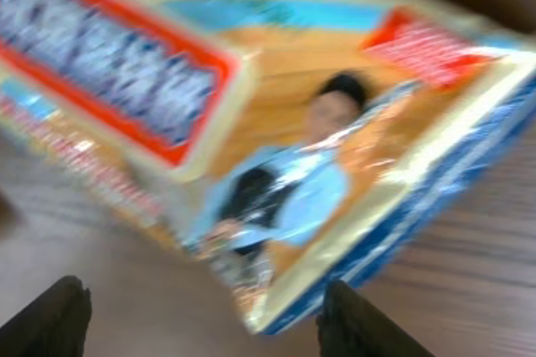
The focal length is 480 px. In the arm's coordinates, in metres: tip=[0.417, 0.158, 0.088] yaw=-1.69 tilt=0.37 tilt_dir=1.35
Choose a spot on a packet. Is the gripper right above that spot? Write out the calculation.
Packet: pixel (272, 99)
Spot straight below the gripper: (276, 165)
Gap right in the picture ≈ -0.003 m
Gap up in the picture ≈ 0.022 m
Picture right, in the arm's axes = (cos(yaw), sin(yaw)) = (cos(-1.69), sin(-1.69)) = (-0.119, -0.993)
Picture up, in the arm's axes = (-sin(yaw), cos(yaw)) = (0.993, -0.119)
Move = gap right × picture right + gap up × picture up = -0.003 × (-0.119, -0.993) + 0.022 × (0.993, -0.119) = (0.022, 0.000) m
Target = tip + move = (0.417, 0.158) + (0.022, 0.000) = (0.439, 0.158) m
Length of the move = √(0.022² + 0.000²) = 0.022 m
Lined up (within 0.02 m)? 0.022 ≥ 0.02, so no
